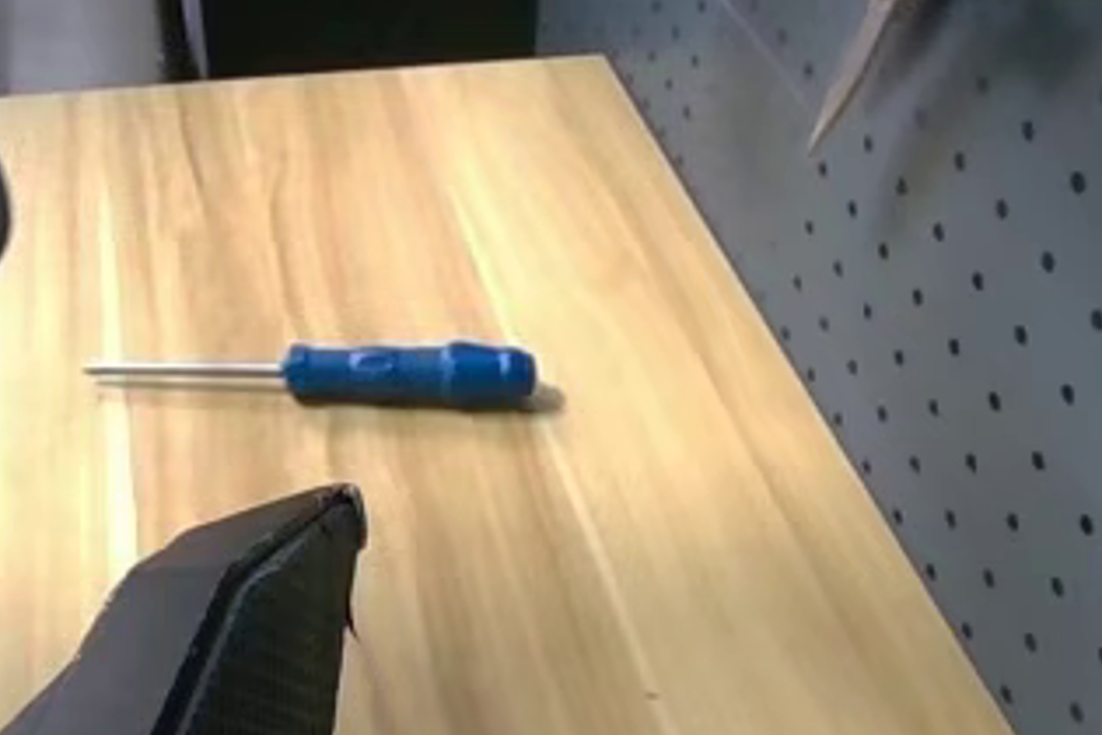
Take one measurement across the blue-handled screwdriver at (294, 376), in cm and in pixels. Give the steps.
Physical size ≈ 15.6 cm
Edge pixels: (92, 376), (537, 376)
Apparent size = 537 - 92 = 445 px
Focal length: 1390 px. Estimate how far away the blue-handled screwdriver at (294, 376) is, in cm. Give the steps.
Depth = focal length × physical size / apparent size = 1390 × 15.6 / 445 = 48.7 cm
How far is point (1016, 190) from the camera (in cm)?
35.3
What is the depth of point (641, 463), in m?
0.473
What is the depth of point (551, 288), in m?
0.539
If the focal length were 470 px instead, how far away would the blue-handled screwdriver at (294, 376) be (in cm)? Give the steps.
Depth = focal length × physical size / apparent size = 470 × 15.6 / 445 = 16.5 cm
